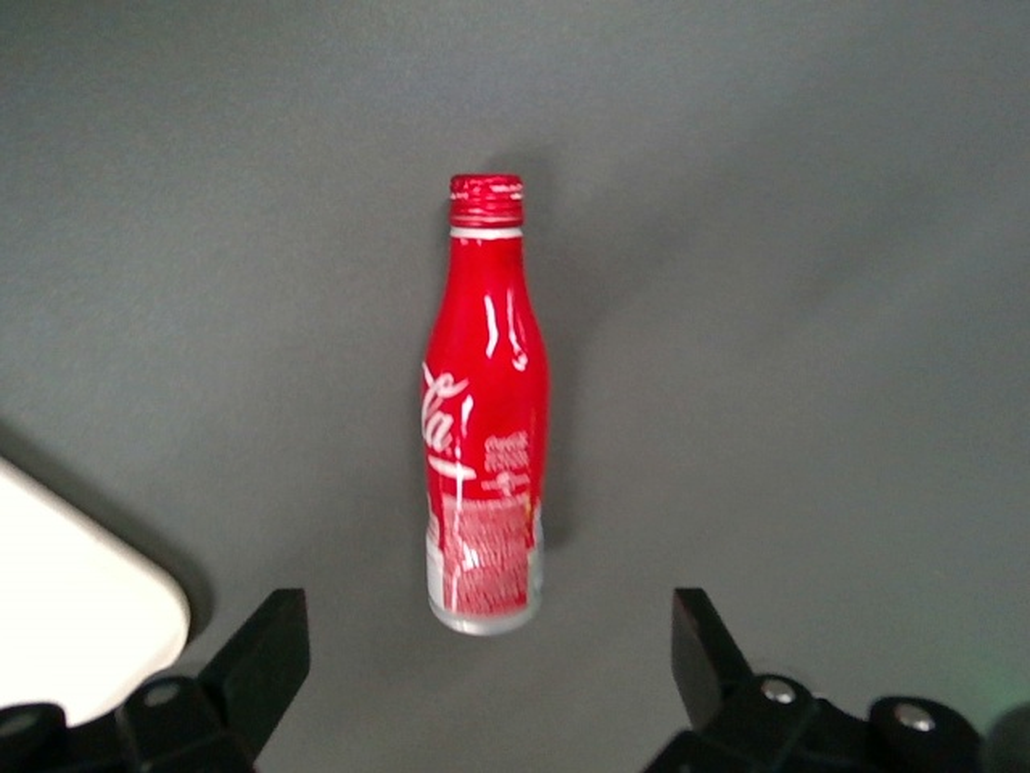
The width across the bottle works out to 0.05 meters.
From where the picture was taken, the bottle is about 0.24 meters away.
